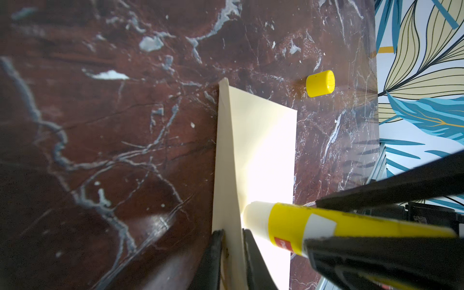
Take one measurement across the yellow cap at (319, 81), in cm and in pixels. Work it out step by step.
Real size: about 2.5 cm
Edge pixels: (318, 73), (322, 94)
Apparent size = sqrt((322 - 318)^2 + (94 - 73)^2) = 21 px
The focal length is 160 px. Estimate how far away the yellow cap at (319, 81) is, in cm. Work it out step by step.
Distance = focal length * real size / apparent size = 160 * 2.5 / 21 = 19.0 cm
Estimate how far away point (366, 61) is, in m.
0.395
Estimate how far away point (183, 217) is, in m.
0.104
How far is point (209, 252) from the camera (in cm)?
7.5
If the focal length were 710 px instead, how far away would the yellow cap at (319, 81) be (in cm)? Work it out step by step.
Distance = focal length * real size / apparent size = 710 * 2.5 / 21 = 84.5 cm
